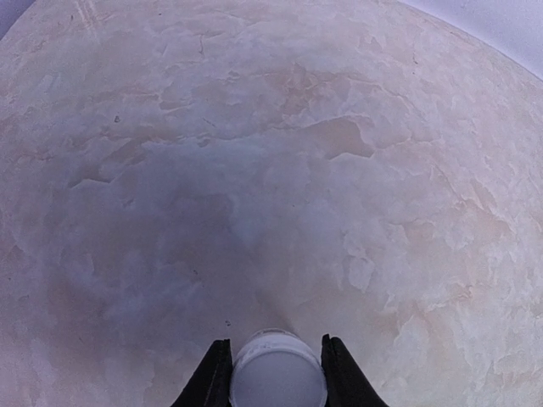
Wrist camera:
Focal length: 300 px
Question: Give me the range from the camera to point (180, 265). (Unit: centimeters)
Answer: around 13.9cm

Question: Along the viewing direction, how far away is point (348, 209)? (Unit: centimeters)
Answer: around 15.8cm

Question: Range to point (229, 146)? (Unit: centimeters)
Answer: around 16.3cm

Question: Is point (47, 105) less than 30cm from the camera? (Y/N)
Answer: Y

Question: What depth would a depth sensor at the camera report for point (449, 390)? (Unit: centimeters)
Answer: around 13.0cm

